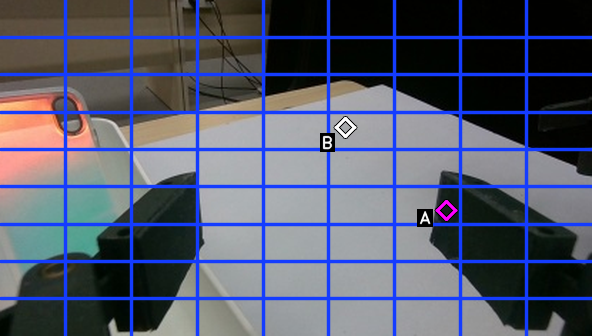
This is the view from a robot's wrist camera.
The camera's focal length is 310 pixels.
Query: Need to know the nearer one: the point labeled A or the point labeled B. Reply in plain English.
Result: That's the point labeled A.
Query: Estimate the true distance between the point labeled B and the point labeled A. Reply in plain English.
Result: That's roughly 42.2 centimeters.
